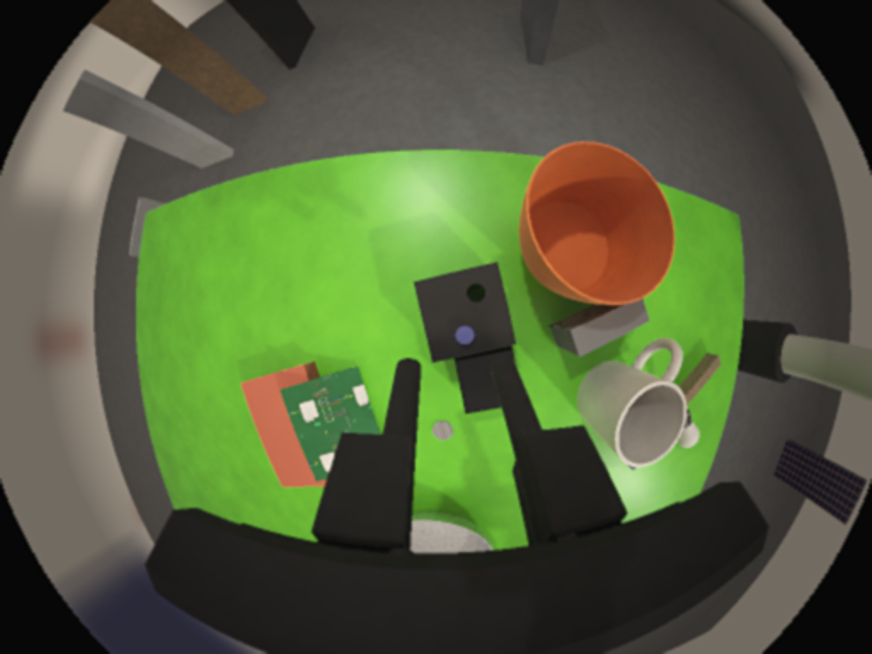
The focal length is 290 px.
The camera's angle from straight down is 8°.
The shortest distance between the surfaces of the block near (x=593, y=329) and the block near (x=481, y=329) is 4.1 centimetres.
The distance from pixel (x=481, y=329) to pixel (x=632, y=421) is 18.6 centimetres.
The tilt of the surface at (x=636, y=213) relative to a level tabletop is 84°.
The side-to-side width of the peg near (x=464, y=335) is 1.3 centimetres.
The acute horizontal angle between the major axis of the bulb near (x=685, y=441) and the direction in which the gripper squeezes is 61°.
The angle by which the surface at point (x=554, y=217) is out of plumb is 90°.
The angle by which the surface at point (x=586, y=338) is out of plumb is 90°.
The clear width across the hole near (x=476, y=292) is 1.4 centimetres.
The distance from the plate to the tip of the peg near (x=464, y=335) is 0.7 centimetres.
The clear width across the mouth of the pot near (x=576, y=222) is 11.0 centimetres.
